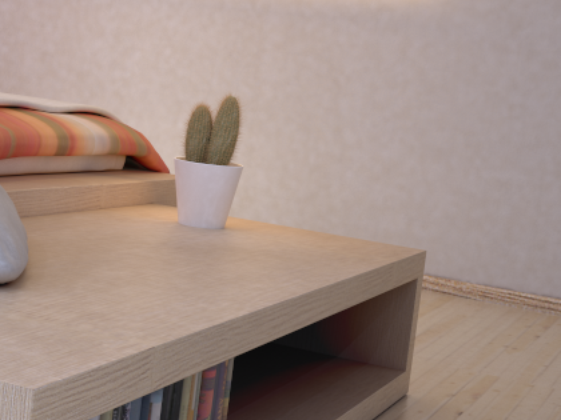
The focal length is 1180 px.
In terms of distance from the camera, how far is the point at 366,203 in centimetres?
399

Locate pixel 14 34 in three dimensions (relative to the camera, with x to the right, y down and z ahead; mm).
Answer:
(-1016, -671, 4449)

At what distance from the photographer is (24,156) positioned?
2406 millimetres

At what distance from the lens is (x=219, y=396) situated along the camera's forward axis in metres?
1.75

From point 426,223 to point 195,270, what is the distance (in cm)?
213

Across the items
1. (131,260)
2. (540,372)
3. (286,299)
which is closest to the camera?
(286,299)

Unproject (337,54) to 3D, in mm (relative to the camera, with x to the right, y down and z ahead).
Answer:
(192, -529, 3995)

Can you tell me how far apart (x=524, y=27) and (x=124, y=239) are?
6.79 feet

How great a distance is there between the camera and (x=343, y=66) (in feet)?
13.1

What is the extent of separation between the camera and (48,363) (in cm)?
120

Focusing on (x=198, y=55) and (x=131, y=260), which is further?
(x=198, y=55)

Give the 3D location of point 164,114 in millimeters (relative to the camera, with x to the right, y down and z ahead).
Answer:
(-416, -346, 4239)

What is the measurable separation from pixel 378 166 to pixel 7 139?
190cm

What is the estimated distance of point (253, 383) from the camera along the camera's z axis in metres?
2.22

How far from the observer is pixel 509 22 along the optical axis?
3785 millimetres

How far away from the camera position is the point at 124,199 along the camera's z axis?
2.58 m

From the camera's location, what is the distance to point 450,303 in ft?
12.2

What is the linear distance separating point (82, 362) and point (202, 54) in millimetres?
3036

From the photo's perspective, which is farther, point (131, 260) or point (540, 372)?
point (540, 372)

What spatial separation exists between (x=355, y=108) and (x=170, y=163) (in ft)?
2.37

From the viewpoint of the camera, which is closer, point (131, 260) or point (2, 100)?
point (131, 260)

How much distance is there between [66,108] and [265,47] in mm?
1489

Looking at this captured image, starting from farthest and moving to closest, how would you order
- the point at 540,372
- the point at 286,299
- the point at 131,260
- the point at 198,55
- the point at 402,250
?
the point at 198,55 > the point at 540,372 > the point at 402,250 > the point at 131,260 > the point at 286,299
